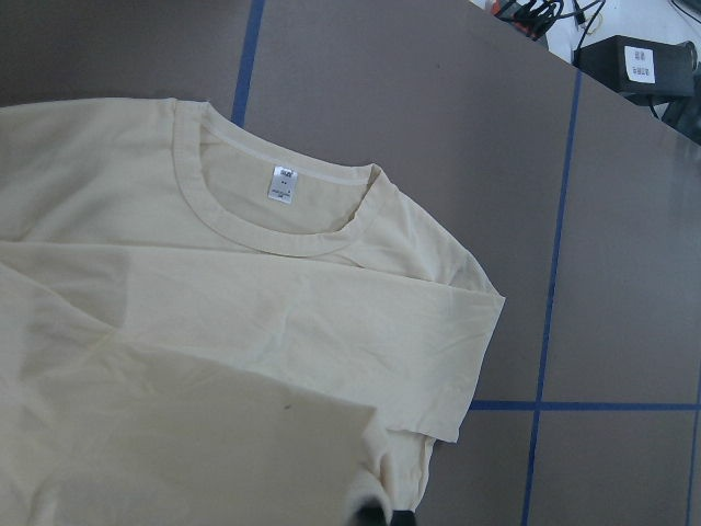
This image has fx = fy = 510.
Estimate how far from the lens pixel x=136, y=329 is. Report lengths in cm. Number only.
34.1
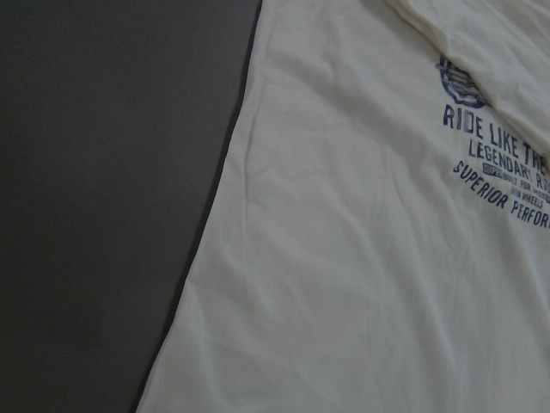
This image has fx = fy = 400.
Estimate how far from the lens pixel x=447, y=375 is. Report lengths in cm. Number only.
25.8
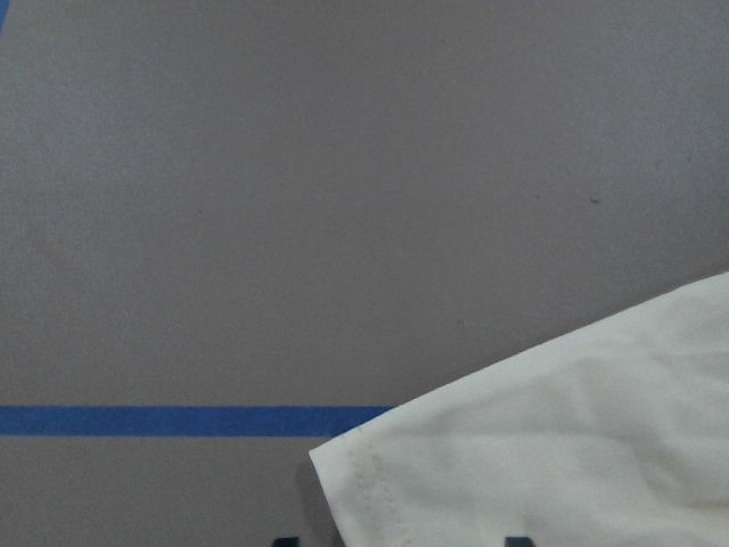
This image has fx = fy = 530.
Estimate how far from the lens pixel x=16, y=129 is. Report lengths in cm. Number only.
22.3
